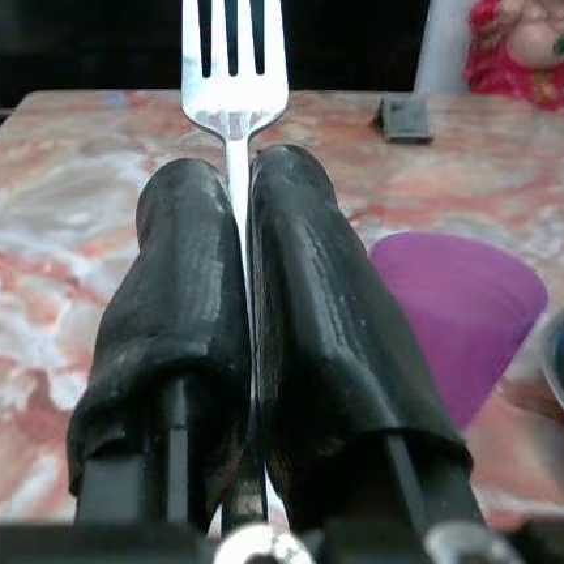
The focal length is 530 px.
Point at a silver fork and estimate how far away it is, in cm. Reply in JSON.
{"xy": [230, 106], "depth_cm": 11.4}
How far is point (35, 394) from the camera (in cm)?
29.1
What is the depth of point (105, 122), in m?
0.752
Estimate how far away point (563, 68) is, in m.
1.110
